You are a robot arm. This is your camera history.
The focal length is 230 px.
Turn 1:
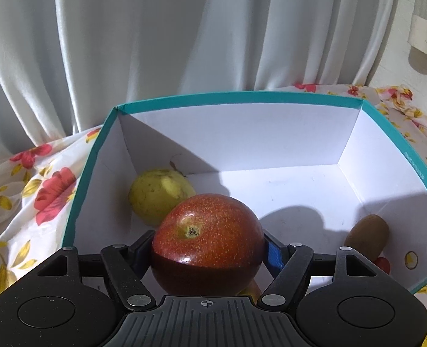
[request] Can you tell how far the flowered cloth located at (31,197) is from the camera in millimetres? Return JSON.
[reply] {"result_mm": 242}
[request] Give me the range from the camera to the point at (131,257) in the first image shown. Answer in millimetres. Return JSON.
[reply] {"result_mm": 97}
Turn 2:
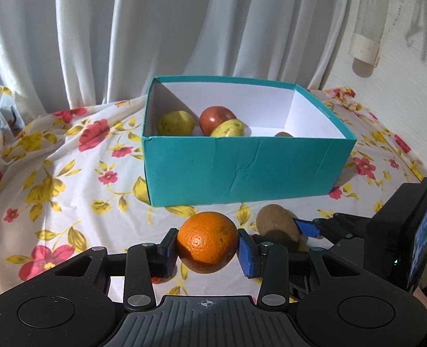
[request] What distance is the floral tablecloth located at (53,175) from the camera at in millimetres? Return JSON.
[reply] {"result_mm": 312}
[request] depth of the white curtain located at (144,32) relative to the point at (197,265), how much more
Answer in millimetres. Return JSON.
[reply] {"result_mm": 302}
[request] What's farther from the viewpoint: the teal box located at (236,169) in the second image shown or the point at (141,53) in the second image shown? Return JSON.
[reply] {"result": "point at (141,53) in the second image shown"}
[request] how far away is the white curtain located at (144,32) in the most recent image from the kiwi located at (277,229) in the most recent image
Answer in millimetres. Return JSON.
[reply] {"result_mm": 467}
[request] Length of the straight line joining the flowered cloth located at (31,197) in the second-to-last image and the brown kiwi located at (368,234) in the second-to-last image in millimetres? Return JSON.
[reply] {"result_mm": 414}
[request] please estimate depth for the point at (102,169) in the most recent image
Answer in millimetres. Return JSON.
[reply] {"result_mm": 337}
